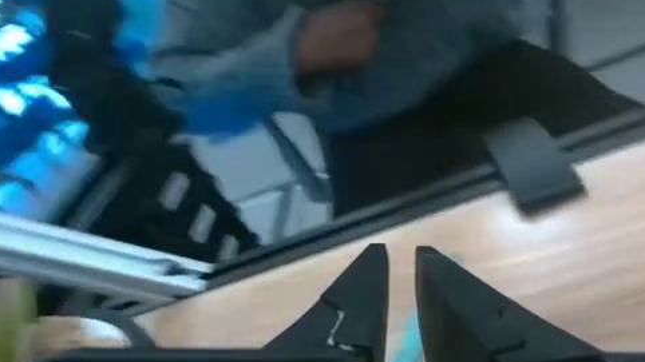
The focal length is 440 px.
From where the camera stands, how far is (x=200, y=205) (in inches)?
16.92

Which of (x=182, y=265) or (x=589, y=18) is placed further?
(x=589, y=18)

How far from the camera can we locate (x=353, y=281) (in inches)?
3.21

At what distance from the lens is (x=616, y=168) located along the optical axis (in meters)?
0.16

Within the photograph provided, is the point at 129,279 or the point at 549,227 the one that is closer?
the point at 549,227

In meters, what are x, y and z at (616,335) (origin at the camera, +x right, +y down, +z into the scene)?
(0.084, 0.044, 0.115)

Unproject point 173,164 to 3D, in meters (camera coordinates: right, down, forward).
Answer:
(-0.139, -0.015, 0.422)

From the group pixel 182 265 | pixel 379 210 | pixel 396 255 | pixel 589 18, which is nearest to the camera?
pixel 396 255

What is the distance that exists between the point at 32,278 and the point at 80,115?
9.66 inches

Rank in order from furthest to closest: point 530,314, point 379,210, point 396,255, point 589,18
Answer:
point 589,18, point 379,210, point 396,255, point 530,314

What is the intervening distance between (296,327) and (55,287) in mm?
211

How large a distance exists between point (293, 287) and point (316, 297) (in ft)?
0.05

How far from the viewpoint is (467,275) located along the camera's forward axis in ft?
0.27

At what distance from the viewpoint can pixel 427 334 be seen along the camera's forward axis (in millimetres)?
89

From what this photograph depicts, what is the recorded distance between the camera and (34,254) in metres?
0.21

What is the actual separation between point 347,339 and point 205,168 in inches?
16.44

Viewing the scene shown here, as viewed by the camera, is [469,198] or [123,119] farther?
[123,119]

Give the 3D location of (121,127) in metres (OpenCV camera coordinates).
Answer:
(-0.192, -0.051, 0.434)

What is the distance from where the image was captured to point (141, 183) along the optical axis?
0.38 m

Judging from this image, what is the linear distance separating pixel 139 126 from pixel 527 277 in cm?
39.3

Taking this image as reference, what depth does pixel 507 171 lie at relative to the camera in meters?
0.18

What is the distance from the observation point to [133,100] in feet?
1.42

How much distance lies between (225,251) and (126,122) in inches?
6.15
